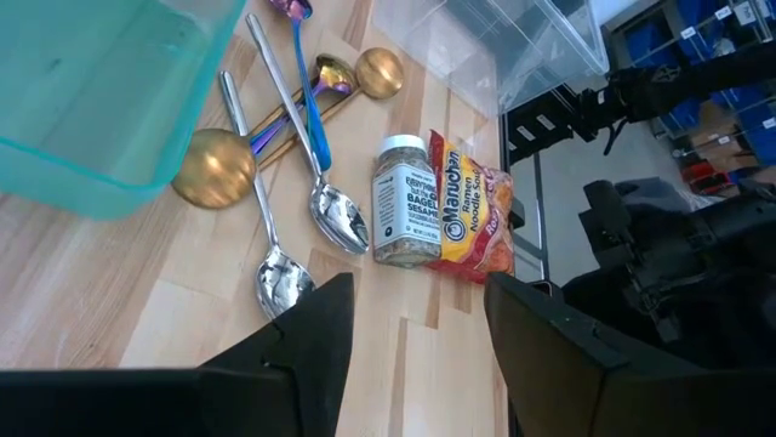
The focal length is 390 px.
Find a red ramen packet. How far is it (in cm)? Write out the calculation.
Pixel: (473, 186)
Endpoints: (470, 280), (472, 159)
Size in the image = sqrt((472 - 470)**2 + (280 - 159)**2) = 121 px
True size ~ 12.2 cm
Depth = focal length * true size / size in the image = 390 * 12.2 / 121 = 39.3 cm
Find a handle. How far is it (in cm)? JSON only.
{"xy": [255, 26], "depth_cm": 31.0}
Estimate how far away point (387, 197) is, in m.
0.327
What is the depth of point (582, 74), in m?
0.440
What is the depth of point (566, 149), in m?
3.167
